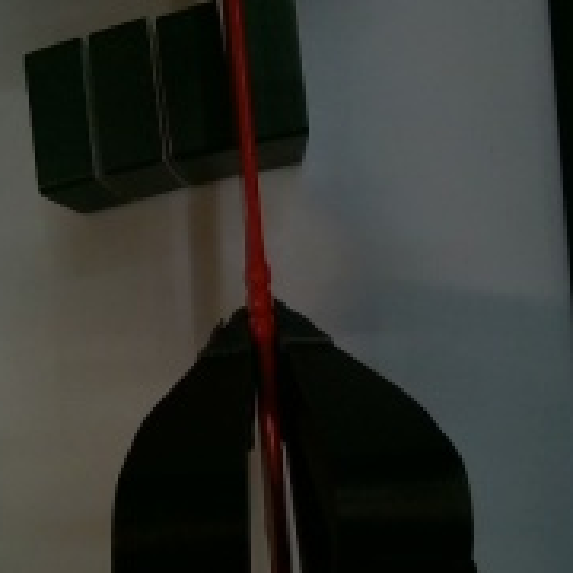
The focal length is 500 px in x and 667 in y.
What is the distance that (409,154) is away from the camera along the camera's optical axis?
0.196 meters

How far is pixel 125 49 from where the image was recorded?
158 mm

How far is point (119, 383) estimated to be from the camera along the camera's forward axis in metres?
0.193

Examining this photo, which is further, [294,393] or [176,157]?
[176,157]

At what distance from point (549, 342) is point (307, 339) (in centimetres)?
12.1

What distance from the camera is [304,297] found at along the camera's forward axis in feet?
0.639

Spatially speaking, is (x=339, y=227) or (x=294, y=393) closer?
(x=294, y=393)

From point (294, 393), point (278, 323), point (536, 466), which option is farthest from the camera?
point (536, 466)

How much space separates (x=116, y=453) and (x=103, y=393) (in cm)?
1.9

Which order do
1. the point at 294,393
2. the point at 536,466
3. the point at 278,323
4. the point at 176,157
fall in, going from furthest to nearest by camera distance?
the point at 536,466, the point at 176,157, the point at 278,323, the point at 294,393

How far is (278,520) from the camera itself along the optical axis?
10.6 cm

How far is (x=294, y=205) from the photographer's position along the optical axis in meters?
0.196

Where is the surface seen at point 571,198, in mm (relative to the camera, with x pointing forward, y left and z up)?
(193, -105, 24)

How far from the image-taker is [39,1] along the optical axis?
0.661ft

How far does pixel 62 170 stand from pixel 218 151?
2.05 inches

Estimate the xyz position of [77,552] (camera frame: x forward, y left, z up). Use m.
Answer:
(0.191, 0.083, -0.079)

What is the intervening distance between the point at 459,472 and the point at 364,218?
126mm

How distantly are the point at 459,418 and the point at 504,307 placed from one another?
0.035 m

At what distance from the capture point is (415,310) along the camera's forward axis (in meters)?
0.194

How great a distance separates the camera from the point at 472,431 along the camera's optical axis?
7.56 inches

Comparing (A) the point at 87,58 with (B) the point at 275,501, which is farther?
(A) the point at 87,58

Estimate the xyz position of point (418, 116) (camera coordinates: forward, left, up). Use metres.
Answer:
(0.197, -0.051, 0.049)

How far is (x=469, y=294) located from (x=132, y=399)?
0.438 ft
